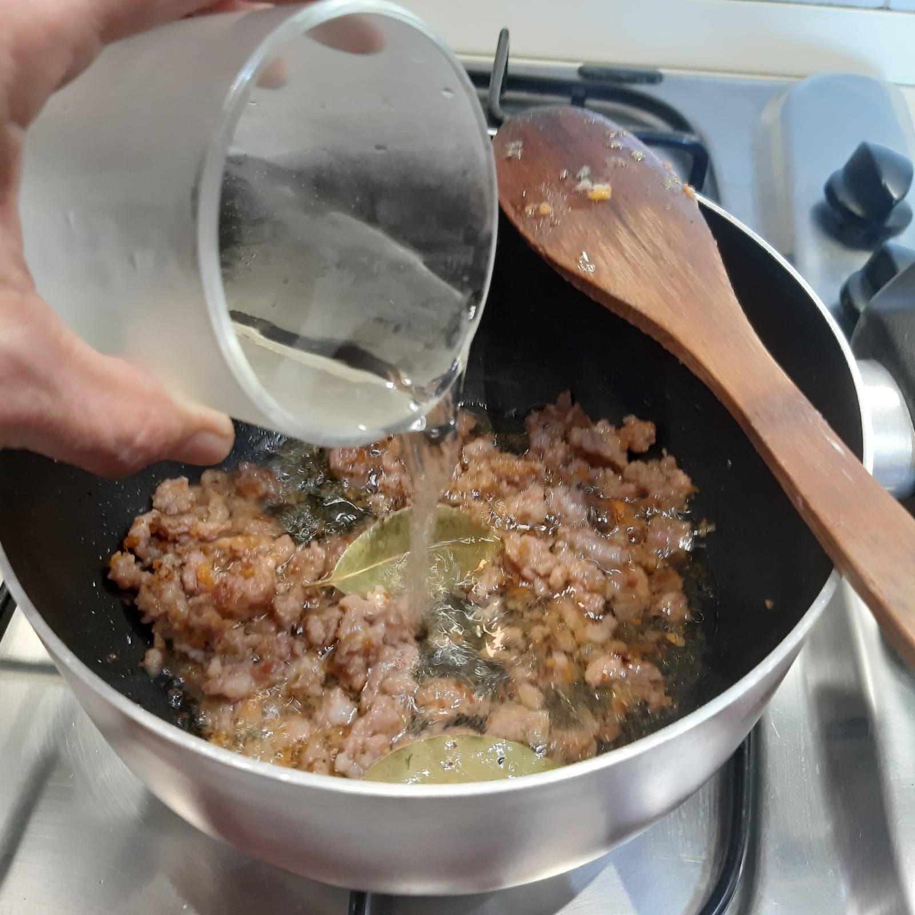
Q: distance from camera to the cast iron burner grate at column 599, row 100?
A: Approx. 46.7 cm
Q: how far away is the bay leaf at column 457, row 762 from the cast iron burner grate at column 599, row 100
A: Approx. 25.5 cm
